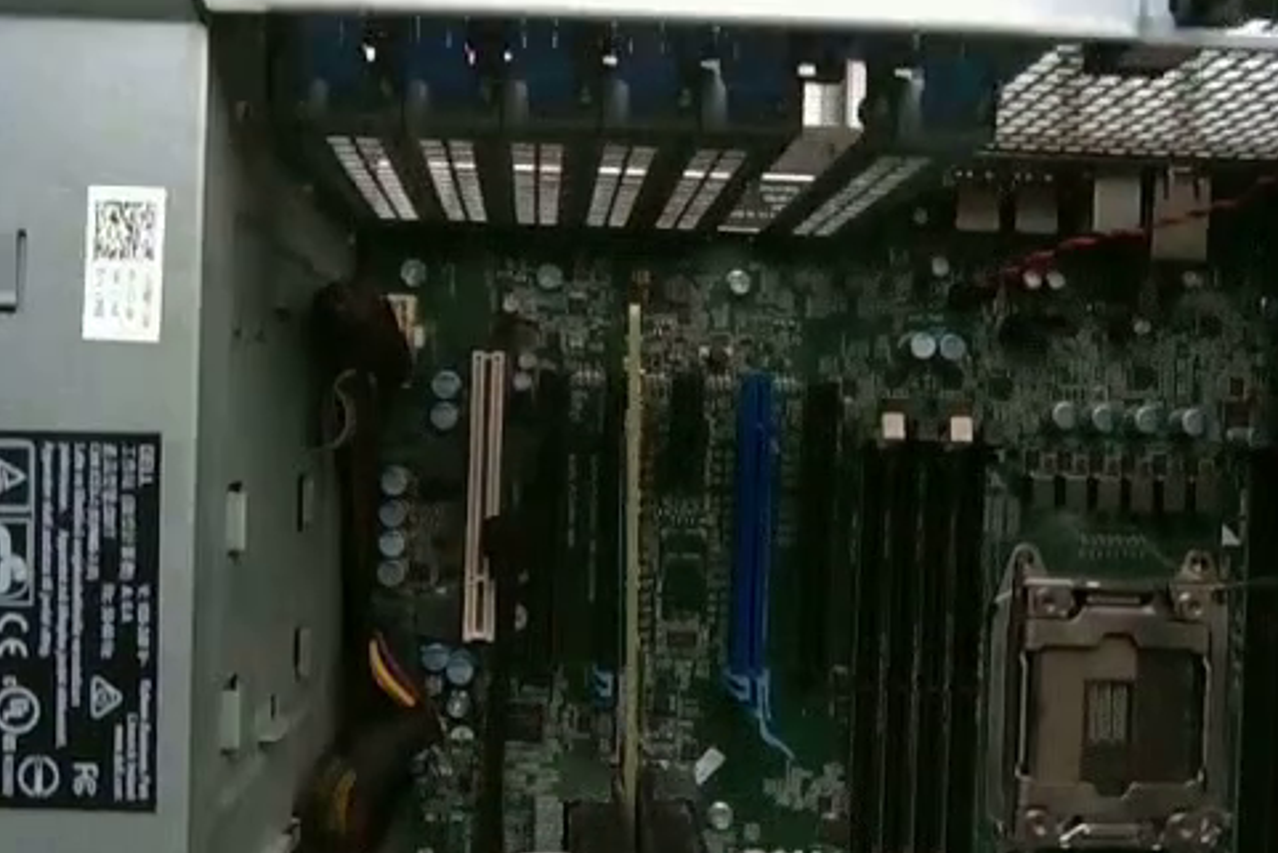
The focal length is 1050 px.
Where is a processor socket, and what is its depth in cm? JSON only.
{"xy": [1109, 758], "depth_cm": 32.6}
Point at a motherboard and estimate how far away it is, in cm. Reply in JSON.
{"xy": [949, 540], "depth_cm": 32.6}
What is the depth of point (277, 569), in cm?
24.1
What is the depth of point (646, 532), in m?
0.326
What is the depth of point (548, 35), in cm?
19.5
